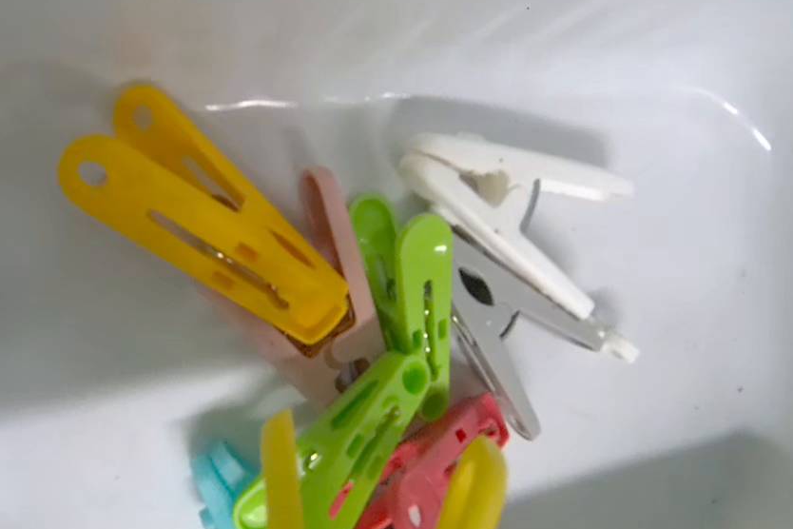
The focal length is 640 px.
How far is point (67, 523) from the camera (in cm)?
13.9
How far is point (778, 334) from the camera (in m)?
0.20
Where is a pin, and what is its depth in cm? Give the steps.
Location: (405, 261)
Edge pixels: (378, 313), (451, 293)
Apparent size = √((451 - 378)² + (313 - 293)²) = 76 px
Actual size ≈ 1.7 cm
Distance = focal length × actual size / apparent size = 640 × 1.7 / 76 = 14.3 cm
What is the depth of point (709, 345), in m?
0.19
